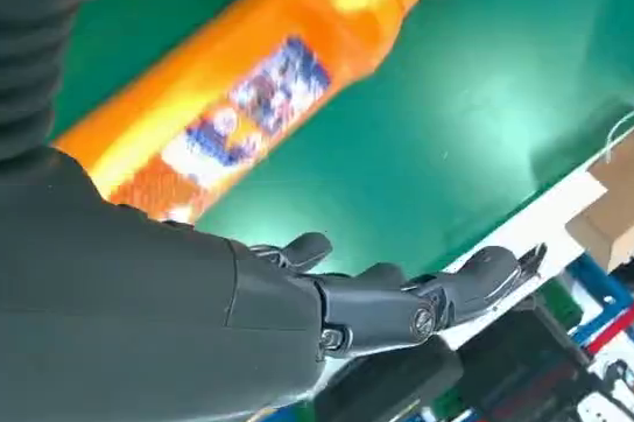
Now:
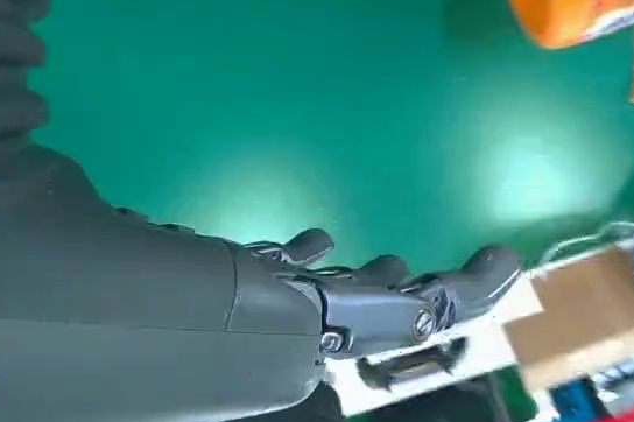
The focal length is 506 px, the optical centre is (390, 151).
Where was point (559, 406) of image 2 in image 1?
[600, 299]
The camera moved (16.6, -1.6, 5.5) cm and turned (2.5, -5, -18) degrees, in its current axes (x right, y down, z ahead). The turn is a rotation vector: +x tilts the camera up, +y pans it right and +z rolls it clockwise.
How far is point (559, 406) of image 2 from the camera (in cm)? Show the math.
In image 1: (600, 299)
Lens distortion: small
Without the rotation = (600, 299) rotated by (-2.5, 5, 18) degrees = (593, 397)
Shift in x = 593 - 559 = 34 px
Pixels from centre = 593 - 390 = 203 px
Depth = (focal length × move right - pixels from centre × move ahead) / shift = (506 × 16.6 - 203 × 5.5) / 34 = (8399.6 - 1116.5) / 34 = 7283.1 / 34 = 214.2 cm
